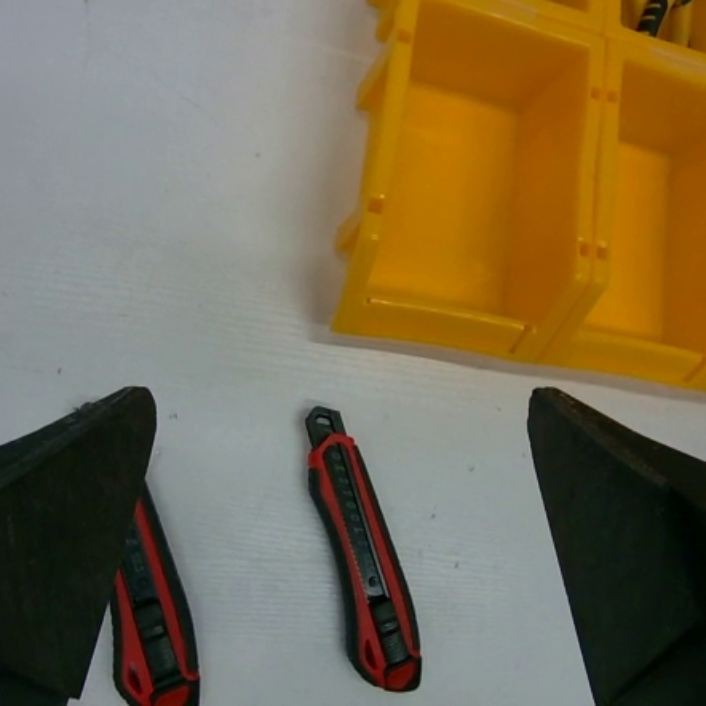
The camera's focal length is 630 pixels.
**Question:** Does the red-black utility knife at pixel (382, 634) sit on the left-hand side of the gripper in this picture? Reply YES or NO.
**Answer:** NO

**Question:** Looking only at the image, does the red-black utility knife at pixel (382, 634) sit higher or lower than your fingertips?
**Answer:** lower

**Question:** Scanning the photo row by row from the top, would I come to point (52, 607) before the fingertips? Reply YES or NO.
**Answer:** NO

